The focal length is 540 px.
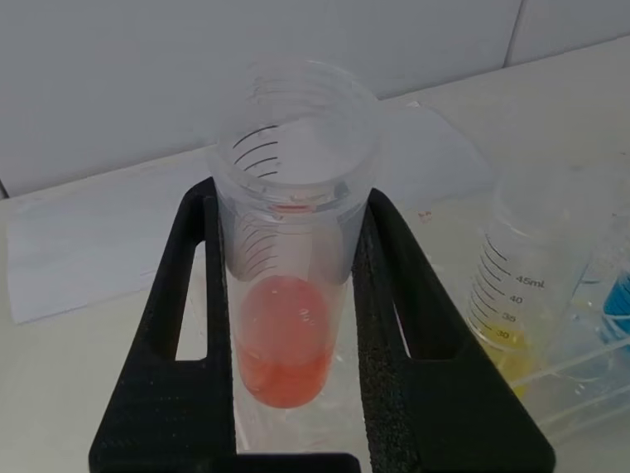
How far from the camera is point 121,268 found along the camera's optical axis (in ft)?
0.978

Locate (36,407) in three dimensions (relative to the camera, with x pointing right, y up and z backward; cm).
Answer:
(-13.4, -8.2, -24.3)

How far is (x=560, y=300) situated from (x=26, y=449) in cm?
22.5

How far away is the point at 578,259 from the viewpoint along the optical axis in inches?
6.39

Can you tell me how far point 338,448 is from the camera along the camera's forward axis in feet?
0.779

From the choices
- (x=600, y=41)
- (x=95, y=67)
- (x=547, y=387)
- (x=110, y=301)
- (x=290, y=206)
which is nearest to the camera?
(x=290, y=206)

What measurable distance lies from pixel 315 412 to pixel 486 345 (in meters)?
0.087

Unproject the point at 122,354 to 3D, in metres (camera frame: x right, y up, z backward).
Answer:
(-0.098, -0.060, -0.264)

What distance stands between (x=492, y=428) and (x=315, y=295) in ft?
0.181

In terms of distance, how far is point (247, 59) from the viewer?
353 mm

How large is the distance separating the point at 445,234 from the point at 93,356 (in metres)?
0.206

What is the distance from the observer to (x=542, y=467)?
68 mm

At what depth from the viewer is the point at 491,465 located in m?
0.067

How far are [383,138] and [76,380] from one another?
0.251 m

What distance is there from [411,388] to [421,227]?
0.837 feet

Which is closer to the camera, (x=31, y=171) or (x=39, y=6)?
(x=39, y=6)

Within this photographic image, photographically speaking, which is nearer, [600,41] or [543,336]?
[543,336]

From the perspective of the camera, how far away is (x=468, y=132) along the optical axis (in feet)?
1.278

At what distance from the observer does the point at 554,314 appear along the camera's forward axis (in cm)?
17.8

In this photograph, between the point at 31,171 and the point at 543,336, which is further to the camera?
the point at 31,171

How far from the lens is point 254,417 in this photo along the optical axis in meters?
0.240

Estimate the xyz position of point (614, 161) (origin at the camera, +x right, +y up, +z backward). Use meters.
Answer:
(0.191, 0.049, -0.370)

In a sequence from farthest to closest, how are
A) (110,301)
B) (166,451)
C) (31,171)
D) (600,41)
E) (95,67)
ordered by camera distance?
(600,41)
(31,171)
(95,67)
(110,301)
(166,451)
